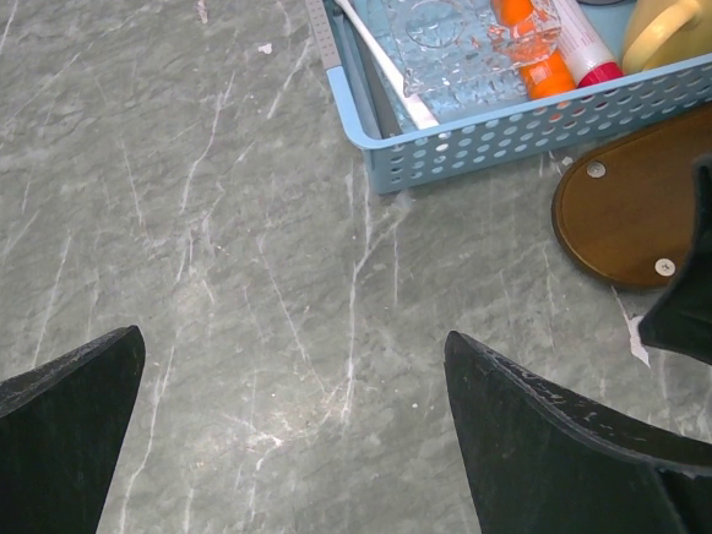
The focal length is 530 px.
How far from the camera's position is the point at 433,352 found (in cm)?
36.1

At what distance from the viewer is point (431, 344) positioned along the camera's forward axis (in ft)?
1.189

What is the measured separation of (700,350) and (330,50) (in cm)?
26.7

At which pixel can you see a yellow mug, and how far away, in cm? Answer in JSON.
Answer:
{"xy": [691, 18], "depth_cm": 31.9}

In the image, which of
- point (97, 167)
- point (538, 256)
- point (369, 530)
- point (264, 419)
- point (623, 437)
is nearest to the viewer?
point (623, 437)

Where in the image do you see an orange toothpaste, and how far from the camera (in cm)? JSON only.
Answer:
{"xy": [548, 77], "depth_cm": 39.2}

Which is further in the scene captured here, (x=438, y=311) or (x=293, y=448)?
(x=438, y=311)

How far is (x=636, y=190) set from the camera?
1.179 ft

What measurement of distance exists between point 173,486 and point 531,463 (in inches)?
12.37

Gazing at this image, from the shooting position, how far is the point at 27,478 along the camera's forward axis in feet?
0.280

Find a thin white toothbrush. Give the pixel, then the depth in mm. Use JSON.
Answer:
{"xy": [389, 69], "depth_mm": 428}

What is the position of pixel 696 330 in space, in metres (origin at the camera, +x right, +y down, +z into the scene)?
(0.164, 0.031, 0.266)

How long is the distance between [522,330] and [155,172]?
304mm

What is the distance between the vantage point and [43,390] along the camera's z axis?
3.61 inches

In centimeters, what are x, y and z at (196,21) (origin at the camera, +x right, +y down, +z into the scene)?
(-14.2, -21.9, 46.4)

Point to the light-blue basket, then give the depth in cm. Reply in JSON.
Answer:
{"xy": [531, 124], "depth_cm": 34.4}

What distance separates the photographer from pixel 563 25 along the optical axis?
0.398m

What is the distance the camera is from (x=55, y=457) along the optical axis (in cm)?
9.5

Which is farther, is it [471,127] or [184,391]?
[184,391]

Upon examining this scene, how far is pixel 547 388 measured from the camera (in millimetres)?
103

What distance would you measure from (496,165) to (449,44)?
0.110 m
